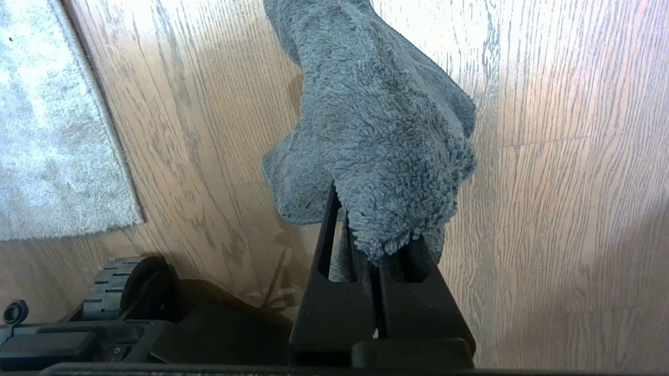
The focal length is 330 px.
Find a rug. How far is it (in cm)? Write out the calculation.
Pixel: (47, 147)
Edges: (71, 26), (71, 236)
Apparent size = 236 − 26 = 210 px
Physical size ≈ 28.8 cm
Distance from the camera = focal length × physical size / apparent size = 330 × 28.8 / 210 = 45.3 cm
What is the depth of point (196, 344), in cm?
40.1
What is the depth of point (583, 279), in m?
0.55
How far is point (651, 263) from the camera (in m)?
0.54
